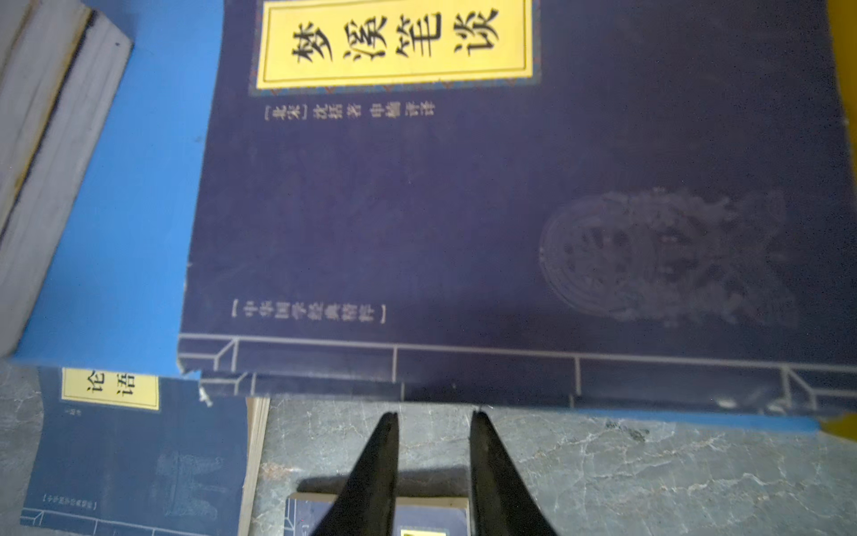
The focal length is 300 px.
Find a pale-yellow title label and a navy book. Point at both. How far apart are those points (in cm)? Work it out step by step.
Pale-yellow title label: at (328, 43), depth ≈ 9.7 cm
Navy book: at (531, 199), depth ≈ 8.4 cm
Difference in the image plane ≈ 7.9 cm
Depth difference = 9.7 - 8.4 = 1.3 cm
Straight-line distance = sqrt(difference in the image plane^2 + depth difference^2) = sqrt(7.9^2 + 1.3^2) = 8.0 cm
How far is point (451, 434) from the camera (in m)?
0.225
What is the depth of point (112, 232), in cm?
12.8
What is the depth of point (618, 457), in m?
0.209
